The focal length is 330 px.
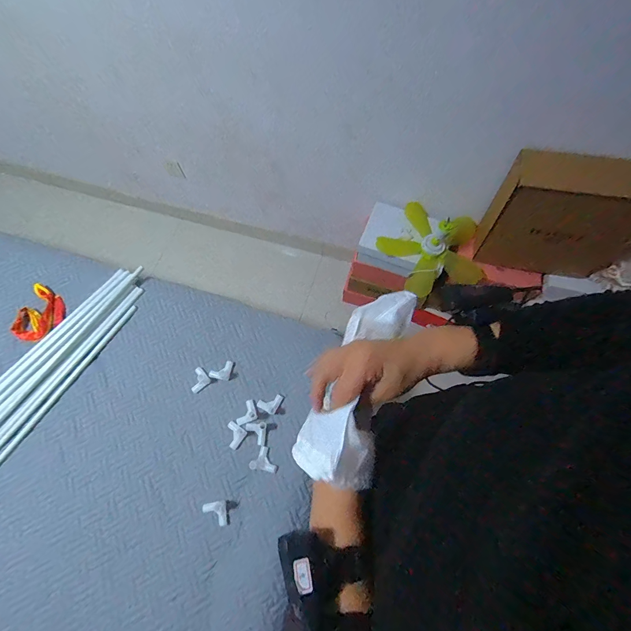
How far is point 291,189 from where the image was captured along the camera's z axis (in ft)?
4.51

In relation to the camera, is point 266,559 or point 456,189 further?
point 456,189

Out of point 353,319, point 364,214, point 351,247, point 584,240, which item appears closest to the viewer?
point 353,319

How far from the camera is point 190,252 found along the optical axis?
1759mm

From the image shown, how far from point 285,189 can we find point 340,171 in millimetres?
277

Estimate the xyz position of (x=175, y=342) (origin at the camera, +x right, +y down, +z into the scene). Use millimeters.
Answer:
(-416, 80, 980)

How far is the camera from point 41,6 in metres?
1.10

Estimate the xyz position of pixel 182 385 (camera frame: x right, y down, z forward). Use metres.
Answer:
(-0.375, 0.198, 0.929)

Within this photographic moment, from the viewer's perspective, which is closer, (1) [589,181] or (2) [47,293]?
(1) [589,181]

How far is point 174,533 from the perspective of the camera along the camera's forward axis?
793 mm

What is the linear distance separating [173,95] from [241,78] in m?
0.30

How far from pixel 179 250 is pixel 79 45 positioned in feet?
2.85

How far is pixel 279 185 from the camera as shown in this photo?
4.520 feet

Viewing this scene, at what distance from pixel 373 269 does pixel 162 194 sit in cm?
112.8

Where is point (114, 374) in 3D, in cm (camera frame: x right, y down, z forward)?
(-58.3, 17.0, 95.4)

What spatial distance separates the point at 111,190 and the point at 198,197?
1.834 ft

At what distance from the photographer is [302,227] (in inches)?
61.04

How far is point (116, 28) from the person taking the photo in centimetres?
109.2

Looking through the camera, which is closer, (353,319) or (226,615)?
(353,319)

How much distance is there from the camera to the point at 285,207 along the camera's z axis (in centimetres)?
147.8

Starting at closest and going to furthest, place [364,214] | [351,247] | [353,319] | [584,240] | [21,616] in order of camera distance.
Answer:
[353,319] → [21,616] → [584,240] → [364,214] → [351,247]

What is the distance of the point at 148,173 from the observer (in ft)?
5.12

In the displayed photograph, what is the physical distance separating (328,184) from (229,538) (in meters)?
1.20
